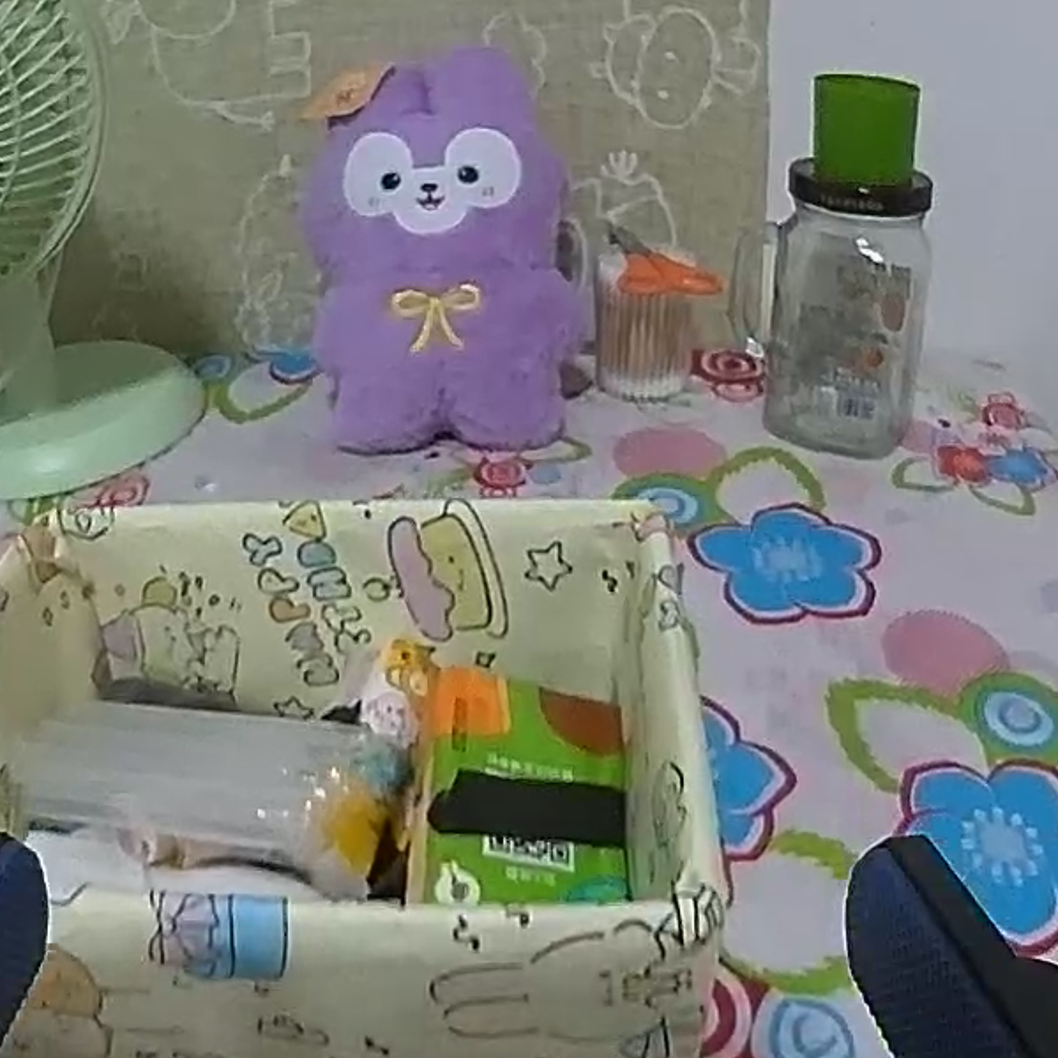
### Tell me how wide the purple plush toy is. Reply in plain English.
roughly 120 mm

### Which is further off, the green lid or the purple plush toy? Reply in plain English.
The purple plush toy lies farther out.

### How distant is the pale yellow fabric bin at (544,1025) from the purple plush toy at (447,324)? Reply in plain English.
About 377 mm.

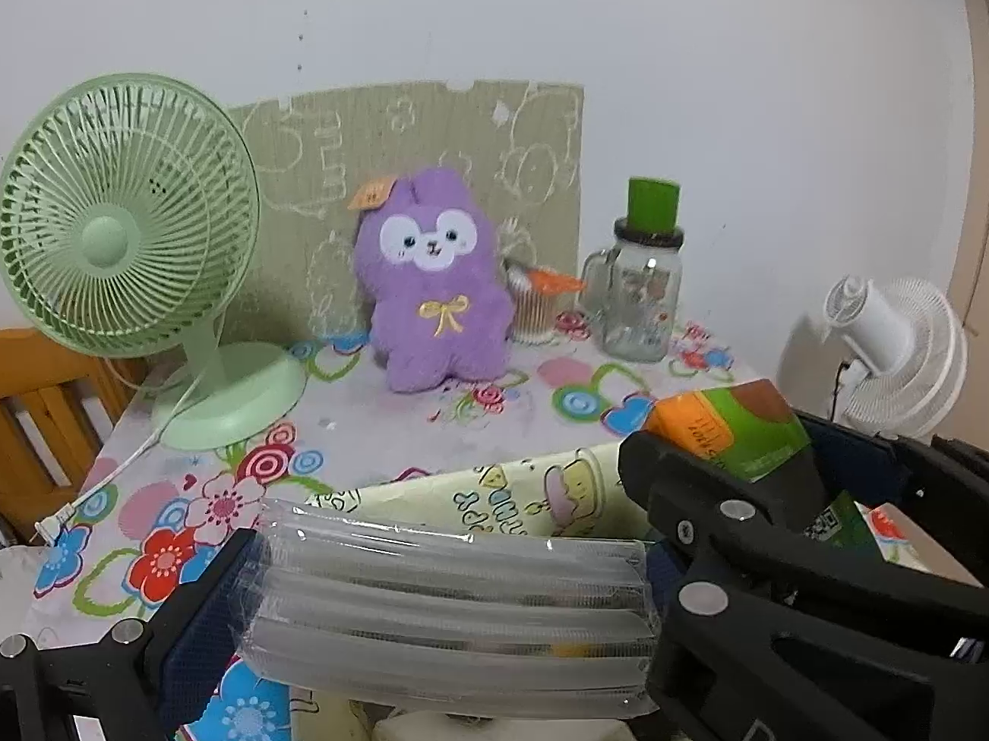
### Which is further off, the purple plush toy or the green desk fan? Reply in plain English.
The purple plush toy lies farther out.

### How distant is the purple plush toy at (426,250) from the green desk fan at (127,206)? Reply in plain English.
About 259 mm.

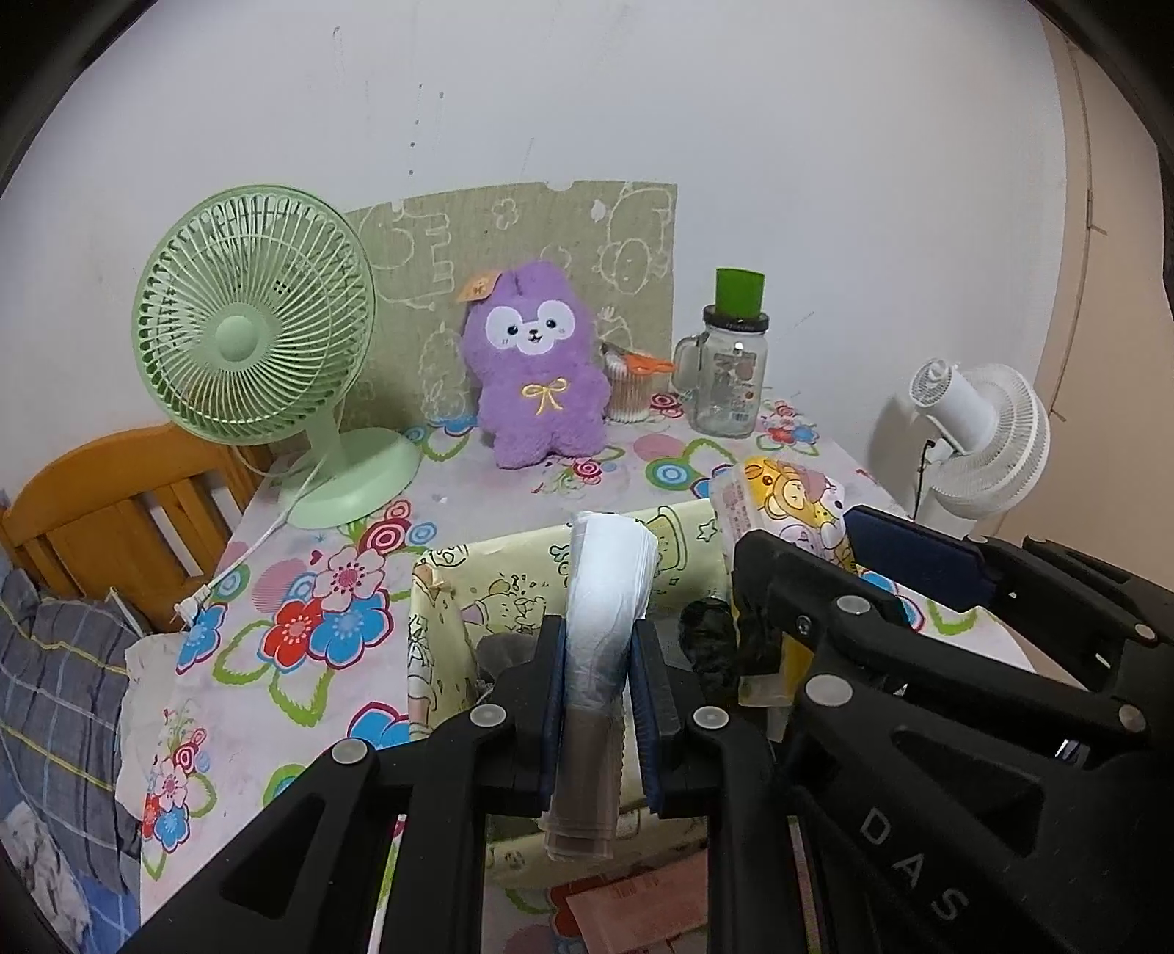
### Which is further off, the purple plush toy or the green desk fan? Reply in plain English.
The purple plush toy lies farther out.

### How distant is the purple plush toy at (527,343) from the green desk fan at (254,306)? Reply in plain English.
About 258 mm.

